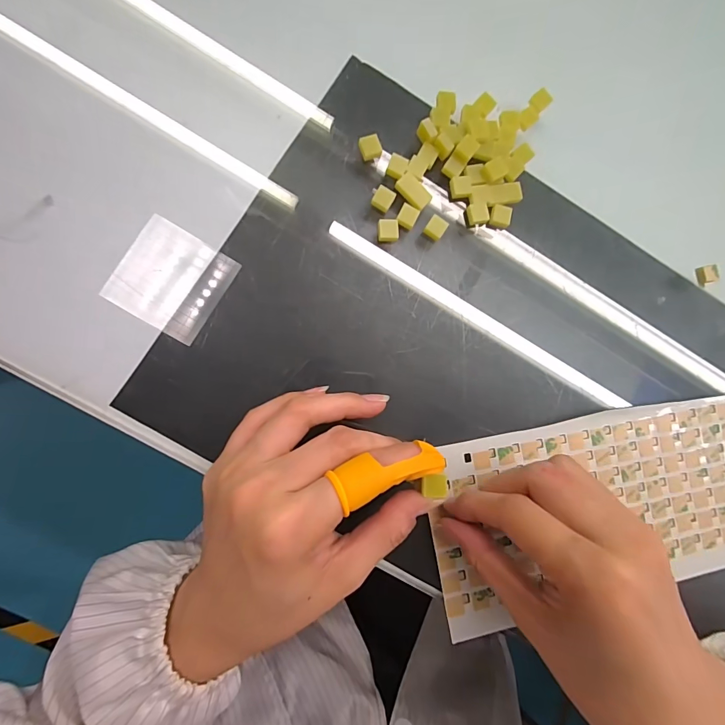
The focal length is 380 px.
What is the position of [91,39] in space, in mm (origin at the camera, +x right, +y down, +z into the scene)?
(-678, -809, 960)

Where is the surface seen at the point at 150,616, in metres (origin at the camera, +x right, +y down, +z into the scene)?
(-0.103, 0.123, 0.186)

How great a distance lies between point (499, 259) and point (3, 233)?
105.3cm

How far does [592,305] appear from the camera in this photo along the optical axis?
0.86 m

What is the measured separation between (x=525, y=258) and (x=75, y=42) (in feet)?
4.06

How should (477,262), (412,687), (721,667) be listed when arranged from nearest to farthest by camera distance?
(721,667), (412,687), (477,262)

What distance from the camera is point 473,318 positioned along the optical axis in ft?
2.92

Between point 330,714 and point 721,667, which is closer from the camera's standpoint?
point 721,667

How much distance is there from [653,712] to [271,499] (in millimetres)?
153

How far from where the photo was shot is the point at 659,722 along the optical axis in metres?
0.13

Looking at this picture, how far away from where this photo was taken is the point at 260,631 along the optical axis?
0.515ft

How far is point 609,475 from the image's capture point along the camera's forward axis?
0.22m

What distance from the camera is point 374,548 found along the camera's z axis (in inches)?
6.69

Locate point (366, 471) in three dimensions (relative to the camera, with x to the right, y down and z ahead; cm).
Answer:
(0.1, 4.4, 15.7)

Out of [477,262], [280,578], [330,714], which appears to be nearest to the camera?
[280,578]

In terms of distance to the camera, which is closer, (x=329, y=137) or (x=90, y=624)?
(x=90, y=624)

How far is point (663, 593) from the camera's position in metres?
0.14

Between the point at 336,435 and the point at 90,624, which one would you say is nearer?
the point at 336,435

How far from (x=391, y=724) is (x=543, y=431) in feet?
0.88

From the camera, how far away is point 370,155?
213 millimetres

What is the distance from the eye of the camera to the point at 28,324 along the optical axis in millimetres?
823

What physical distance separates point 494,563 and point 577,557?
1.78 inches

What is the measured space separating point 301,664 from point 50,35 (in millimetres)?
1420
